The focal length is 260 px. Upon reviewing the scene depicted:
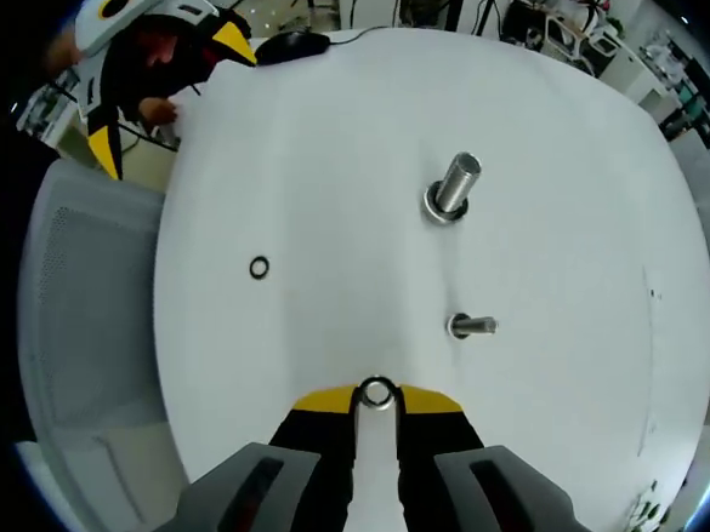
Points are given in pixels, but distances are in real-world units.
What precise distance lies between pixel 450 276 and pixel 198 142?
30.3 cm

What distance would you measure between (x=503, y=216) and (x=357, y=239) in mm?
126

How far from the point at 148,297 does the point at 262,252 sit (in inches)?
5.79

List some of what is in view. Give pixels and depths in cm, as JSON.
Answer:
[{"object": "washer", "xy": [378, 394], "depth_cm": 12.3}, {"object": "small bolt", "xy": [472, 327], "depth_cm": 13.1}]

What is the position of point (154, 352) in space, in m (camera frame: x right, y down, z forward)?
(-0.199, 0.082, 0.187)

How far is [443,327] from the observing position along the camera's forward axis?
174 millimetres

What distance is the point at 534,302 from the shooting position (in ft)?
0.566

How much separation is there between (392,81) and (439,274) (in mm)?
226

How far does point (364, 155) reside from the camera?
21.2cm

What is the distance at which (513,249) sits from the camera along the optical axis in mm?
184

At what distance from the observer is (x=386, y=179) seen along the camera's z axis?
0.672 feet

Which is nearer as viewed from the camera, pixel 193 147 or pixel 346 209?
pixel 346 209

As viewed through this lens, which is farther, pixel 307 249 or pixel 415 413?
pixel 307 249

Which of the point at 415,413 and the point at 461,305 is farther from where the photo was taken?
the point at 461,305

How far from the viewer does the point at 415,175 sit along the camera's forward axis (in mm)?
205

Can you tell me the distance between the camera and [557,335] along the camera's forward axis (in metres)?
0.164

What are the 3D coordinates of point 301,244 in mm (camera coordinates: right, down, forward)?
(-41, -17, 195)

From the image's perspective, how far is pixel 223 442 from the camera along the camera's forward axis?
0.159 m
